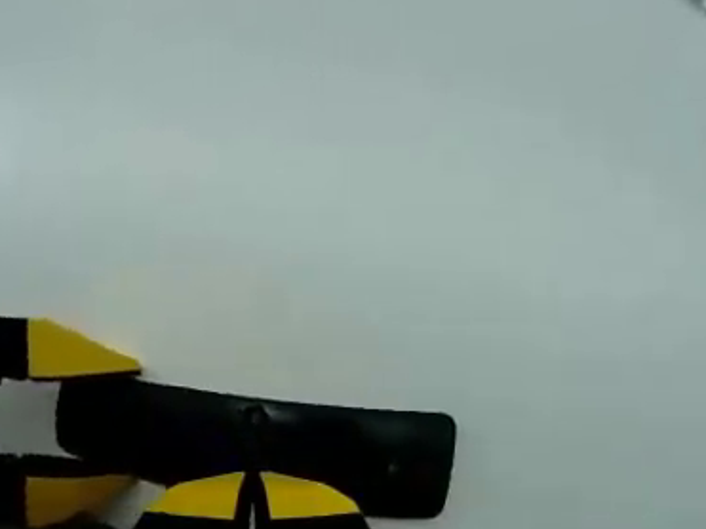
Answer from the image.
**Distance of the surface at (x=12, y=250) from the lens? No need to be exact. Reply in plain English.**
About 6 inches.

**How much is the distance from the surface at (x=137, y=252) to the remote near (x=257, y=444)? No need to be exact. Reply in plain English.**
About 4 inches.

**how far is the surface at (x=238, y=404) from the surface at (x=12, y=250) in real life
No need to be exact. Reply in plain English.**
About 6 inches.

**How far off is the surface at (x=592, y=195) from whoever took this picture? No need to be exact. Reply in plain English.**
Depth: 6 inches.

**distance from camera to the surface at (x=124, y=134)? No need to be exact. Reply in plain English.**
6 inches or so.

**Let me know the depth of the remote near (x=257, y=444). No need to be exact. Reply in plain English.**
5 inches, roughly.

